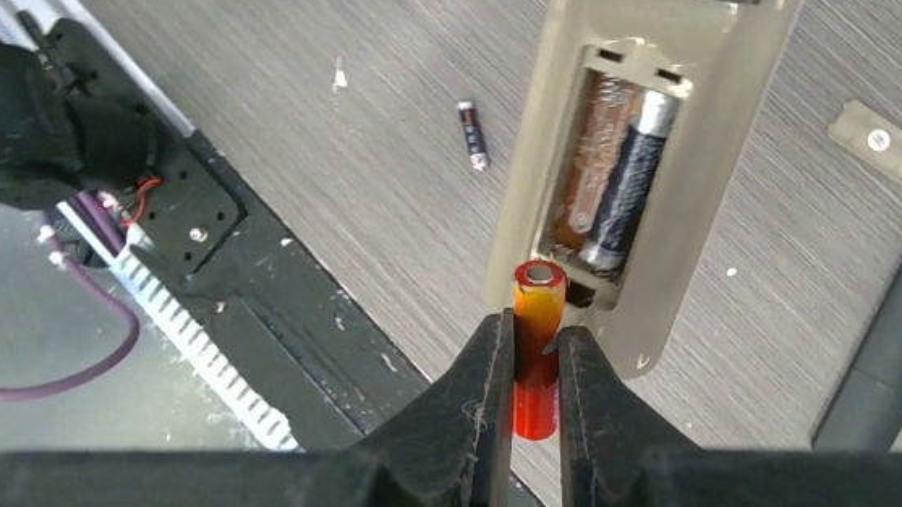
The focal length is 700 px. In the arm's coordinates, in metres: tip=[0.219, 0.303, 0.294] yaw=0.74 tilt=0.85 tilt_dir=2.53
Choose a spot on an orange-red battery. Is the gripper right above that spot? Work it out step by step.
Orange-red battery: pixel (540, 277)
Going straight down, the gripper lands at: (660, 257)
Offset right in the image ≈ 0.004 m
Offset up in the image ≈ 0.013 m (as if seen from straight overhead; perspective puts the point's pixel below the landing spot)
Image right, in the arm's axes = (cos(yaw), sin(yaw)) = (cos(0.74), sin(0.74)) = (0.738, 0.674)
Image up, in the arm's axes = (-sin(yaw), cos(yaw)) = (-0.674, 0.738)
Move = offset right * image right + offset up * image up = 0.004 * (0.738, 0.674) + 0.013 * (-0.674, 0.738) = (-0.006, 0.012) m
Goal = tip + move = (0.219, 0.303) + (-0.006, 0.012) = (0.213, 0.315) m
Length of the move = sqrt((-0.006)^2 + 0.012^2) = 0.013 m
Lined up (within 0.02 m)? 0.013 < 0.02, so yes
